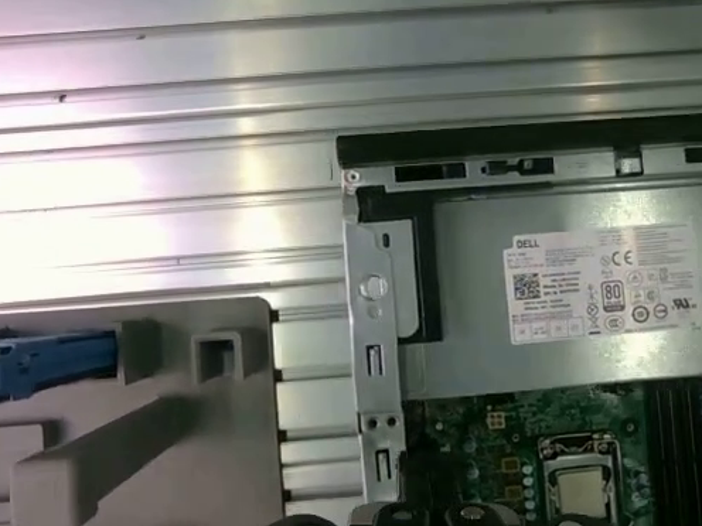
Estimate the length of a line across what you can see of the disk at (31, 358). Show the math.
True size ≈ 2.5 cm
Edges: (28, 337), (36, 392)
Size in the image = √((36 - 28)² + (392 - 337)²) = 56 px
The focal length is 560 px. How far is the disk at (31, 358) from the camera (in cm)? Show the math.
Distance = focal length · true size / size in the image = 560 · 2.5 / 56 = 25.0 cm
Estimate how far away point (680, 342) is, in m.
0.221
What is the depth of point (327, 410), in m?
0.371
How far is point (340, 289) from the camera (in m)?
0.375
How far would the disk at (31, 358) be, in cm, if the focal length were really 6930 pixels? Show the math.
Distance = focal length · true size / size in the image = 6930 · 2.5 / 56 = 309.4 cm
